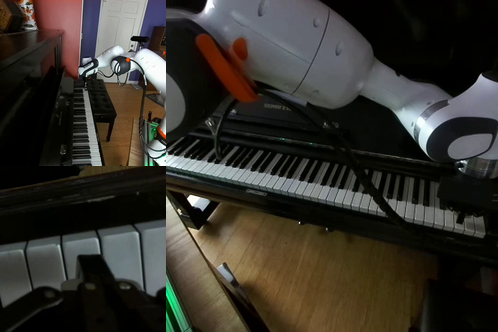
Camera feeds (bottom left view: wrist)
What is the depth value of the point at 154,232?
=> about 0.178 m
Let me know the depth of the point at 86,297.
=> about 0.120 m
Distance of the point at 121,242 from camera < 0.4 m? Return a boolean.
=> true
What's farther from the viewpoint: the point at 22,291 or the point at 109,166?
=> the point at 109,166
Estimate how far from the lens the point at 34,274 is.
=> about 0.182 m
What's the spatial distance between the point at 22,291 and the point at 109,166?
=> about 0.775 m
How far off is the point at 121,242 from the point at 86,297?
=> about 0.067 m
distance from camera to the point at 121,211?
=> about 0.190 m
